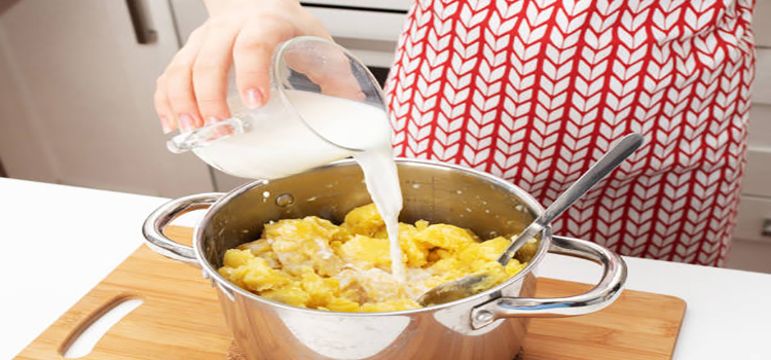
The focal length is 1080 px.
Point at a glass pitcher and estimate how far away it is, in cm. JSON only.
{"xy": [297, 116], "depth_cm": 62.6}
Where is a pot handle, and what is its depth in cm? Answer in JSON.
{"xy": [567, 302], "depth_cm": 62.3}
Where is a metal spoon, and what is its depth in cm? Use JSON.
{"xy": [537, 224], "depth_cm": 70.4}
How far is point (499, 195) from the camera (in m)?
0.755
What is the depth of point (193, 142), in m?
0.637
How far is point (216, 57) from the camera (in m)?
0.699
